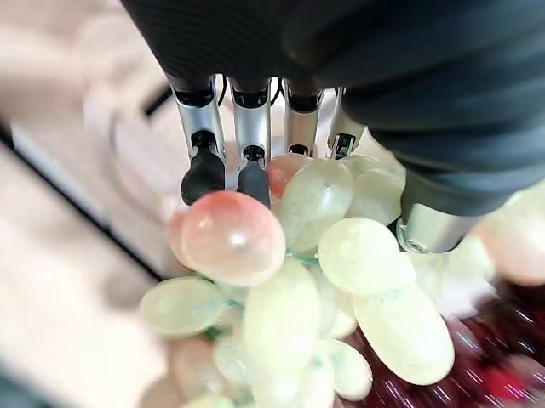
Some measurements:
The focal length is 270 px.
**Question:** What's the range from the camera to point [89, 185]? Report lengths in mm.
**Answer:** About 142 mm

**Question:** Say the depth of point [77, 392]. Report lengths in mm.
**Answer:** About 101 mm

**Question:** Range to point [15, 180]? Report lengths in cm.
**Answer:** About 11.6 cm

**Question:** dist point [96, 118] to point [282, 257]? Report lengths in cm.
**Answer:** About 14.8 cm

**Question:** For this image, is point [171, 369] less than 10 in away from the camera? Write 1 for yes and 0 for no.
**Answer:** 1

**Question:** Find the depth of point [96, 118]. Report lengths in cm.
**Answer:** About 15.7 cm

